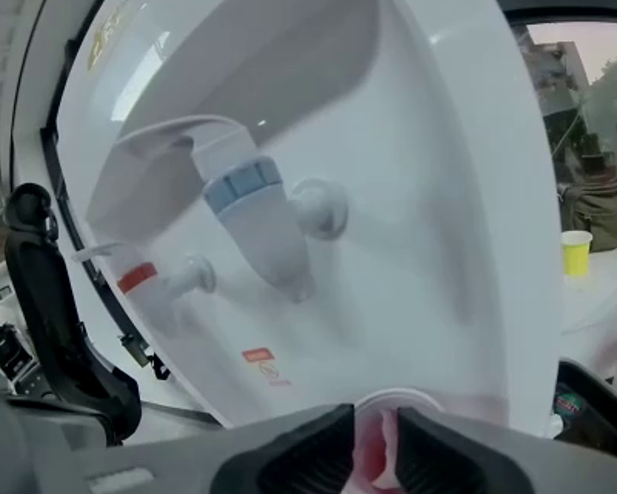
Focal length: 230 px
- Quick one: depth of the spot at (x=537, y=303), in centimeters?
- ~5.3 cm
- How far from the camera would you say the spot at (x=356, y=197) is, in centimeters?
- ~9.9 cm
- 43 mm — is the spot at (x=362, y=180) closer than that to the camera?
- Nope
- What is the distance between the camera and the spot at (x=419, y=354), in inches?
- ~4.2 in
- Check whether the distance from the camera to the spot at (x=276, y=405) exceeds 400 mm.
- Nope
